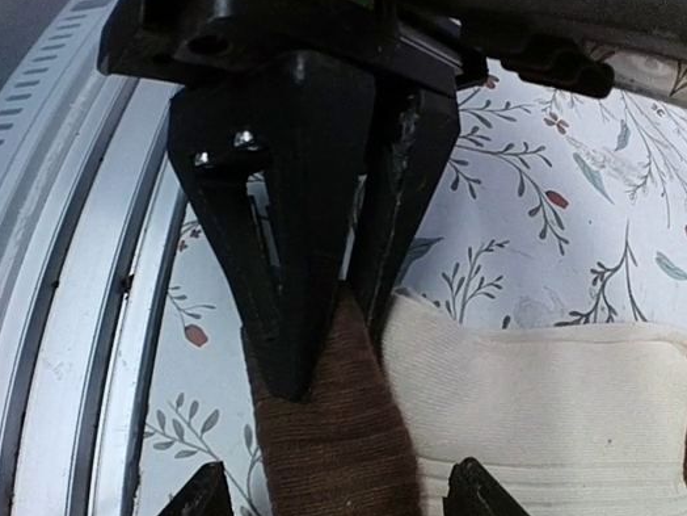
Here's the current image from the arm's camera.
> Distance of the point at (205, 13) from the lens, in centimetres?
6.5
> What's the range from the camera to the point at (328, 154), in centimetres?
8.4
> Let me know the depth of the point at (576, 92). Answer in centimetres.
7.2
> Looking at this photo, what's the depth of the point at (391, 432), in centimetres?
9.8
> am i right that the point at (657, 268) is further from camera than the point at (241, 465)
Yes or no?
Yes
